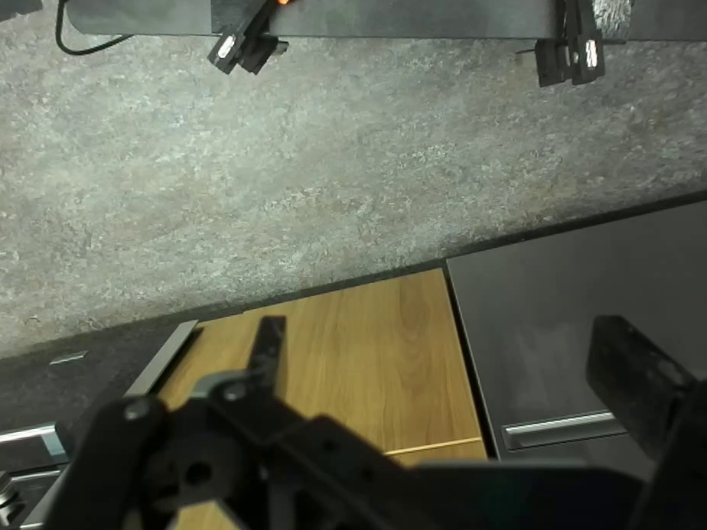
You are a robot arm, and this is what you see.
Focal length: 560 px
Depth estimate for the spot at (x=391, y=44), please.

Around 116.2 cm.

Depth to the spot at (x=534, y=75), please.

Around 116.6 cm.

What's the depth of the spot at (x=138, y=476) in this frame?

Around 9.1 cm.

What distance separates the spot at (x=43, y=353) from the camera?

Around 142.1 cm.

